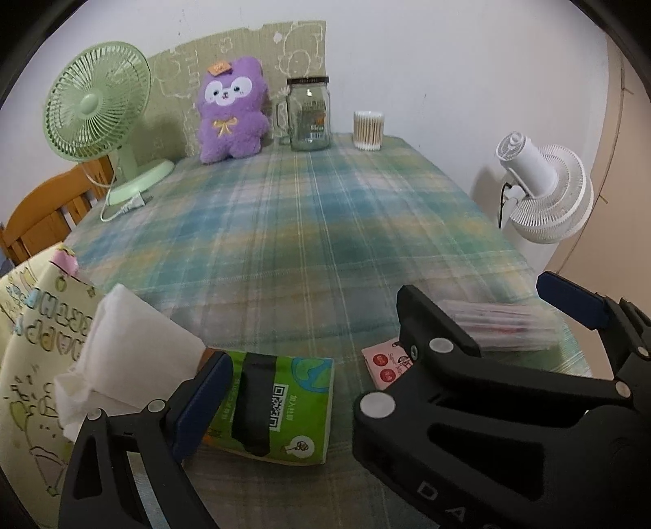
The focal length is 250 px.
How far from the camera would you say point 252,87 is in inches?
13.03

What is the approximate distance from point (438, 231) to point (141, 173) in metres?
0.54

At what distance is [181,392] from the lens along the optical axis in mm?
74

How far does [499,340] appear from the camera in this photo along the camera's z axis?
0.14m

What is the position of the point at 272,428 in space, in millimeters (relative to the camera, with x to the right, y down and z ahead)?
(-24, 62, 93)

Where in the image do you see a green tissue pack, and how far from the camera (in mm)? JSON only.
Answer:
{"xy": [281, 407], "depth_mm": 100}

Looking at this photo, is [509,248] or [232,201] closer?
[509,248]

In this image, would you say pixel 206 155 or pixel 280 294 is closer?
pixel 280 294

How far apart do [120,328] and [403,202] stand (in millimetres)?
280

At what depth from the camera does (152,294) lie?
18.0 centimetres

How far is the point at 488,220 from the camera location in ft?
0.82

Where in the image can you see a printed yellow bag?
[29,350]

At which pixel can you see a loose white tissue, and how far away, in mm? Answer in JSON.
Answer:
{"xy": [134, 346], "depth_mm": 92}

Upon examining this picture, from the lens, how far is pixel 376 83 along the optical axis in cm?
39.8

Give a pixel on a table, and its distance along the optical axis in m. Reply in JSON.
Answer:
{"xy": [309, 212], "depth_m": 0.252}

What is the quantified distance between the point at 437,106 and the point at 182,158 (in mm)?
607

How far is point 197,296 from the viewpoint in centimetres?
17.8

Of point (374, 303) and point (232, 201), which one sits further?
point (232, 201)

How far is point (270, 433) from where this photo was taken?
0.300ft

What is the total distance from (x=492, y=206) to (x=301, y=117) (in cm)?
65.2

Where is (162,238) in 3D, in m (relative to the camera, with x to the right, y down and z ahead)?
(-0.187, -0.052, 0.236)
